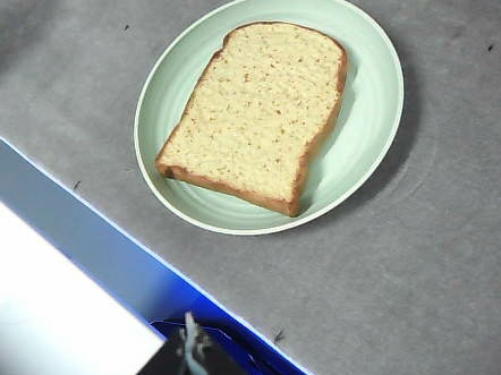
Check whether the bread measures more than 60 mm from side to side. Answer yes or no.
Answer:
yes
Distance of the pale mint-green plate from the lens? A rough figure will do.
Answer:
about 364 mm
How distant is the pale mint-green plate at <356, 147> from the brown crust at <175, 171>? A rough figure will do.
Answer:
about 131 mm
